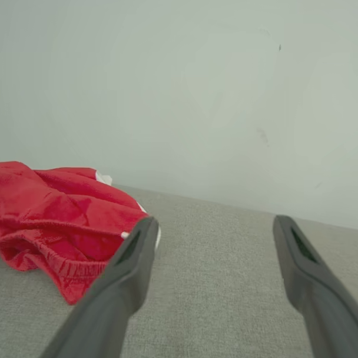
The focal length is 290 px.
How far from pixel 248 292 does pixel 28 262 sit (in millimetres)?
192

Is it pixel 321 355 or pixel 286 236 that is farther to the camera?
pixel 286 236

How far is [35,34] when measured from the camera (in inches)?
22.47

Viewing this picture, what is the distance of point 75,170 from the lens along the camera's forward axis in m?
0.378

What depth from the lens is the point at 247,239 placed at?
0.345 metres

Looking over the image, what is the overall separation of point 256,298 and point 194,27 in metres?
0.485

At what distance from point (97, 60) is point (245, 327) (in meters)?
0.537

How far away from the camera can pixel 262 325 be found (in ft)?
0.744

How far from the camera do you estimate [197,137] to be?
613 mm

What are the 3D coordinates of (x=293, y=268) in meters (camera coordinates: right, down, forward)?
(0.032, 0.025, 0.077)

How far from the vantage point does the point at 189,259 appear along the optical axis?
0.963 ft

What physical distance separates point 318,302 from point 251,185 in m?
0.591

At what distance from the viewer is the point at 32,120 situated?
0.634 metres

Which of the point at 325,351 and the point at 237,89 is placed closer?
the point at 325,351

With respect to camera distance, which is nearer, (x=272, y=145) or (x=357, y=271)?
(x=357, y=271)

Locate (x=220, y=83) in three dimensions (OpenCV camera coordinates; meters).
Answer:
(0.084, -0.186, 0.571)

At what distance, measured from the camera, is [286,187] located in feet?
2.093
